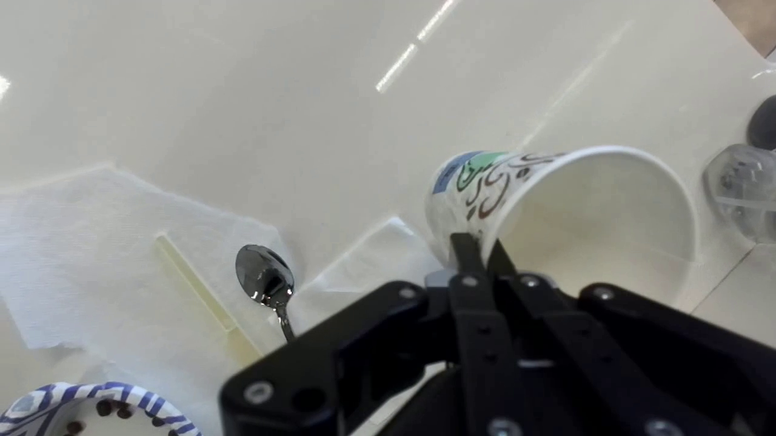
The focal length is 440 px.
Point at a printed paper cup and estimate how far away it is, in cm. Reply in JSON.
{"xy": [60, 410], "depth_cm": 31.5}
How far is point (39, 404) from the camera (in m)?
0.285
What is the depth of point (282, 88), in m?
0.292
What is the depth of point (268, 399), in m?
0.083
